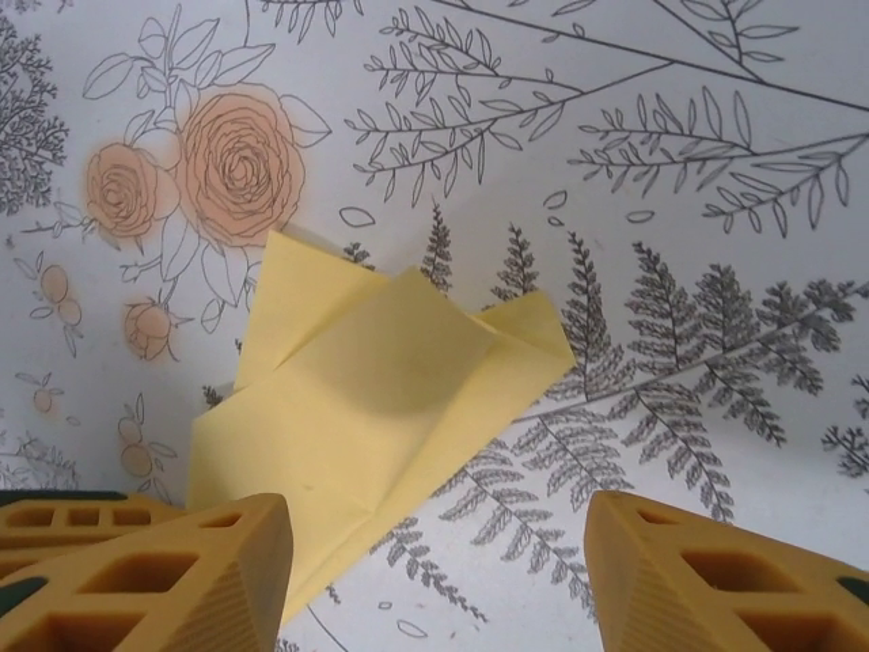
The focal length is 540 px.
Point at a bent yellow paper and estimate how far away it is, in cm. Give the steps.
Pixel: (372, 387)
Opposite edges: (258, 281), (439, 485)
Apparent span = sqrt((439 - 258)^2 + (485 - 281)^2) = 273 px
Real span: about 7.0 cm
Depth = focal length * real span / apparent span = 540 * 7.0 / 273 = 13.8 cm
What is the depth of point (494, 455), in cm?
12.6
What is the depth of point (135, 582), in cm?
7.2
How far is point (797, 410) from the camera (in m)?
0.10
